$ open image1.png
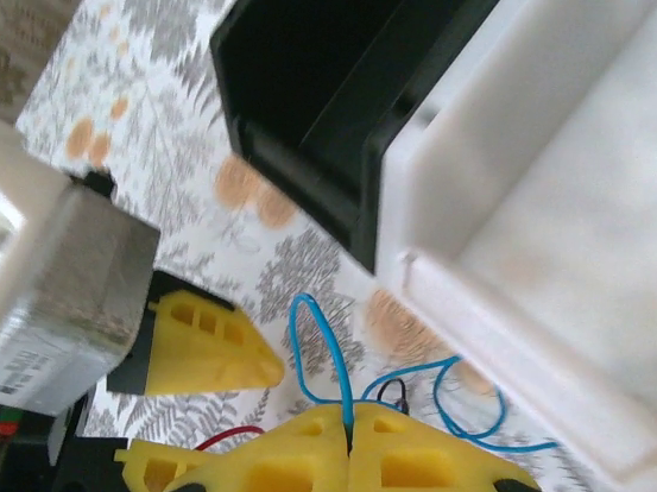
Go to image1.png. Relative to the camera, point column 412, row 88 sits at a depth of 5.8 inches.
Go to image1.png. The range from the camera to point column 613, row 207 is 6.9 inches.
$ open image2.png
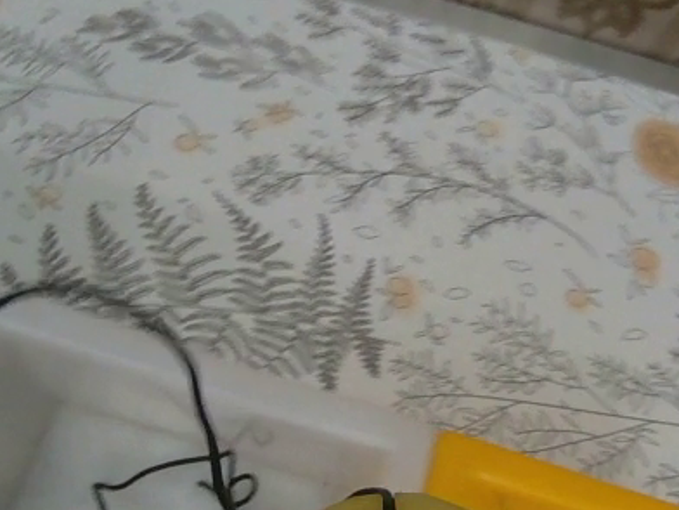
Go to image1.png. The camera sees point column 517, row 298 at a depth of 7.4 inches.
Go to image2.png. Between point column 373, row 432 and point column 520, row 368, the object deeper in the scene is point column 520, row 368.
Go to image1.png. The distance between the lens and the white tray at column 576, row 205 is 7.2 inches.
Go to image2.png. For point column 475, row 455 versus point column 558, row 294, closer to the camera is point column 475, row 455.
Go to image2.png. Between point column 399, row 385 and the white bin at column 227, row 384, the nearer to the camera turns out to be the white bin at column 227, row 384.
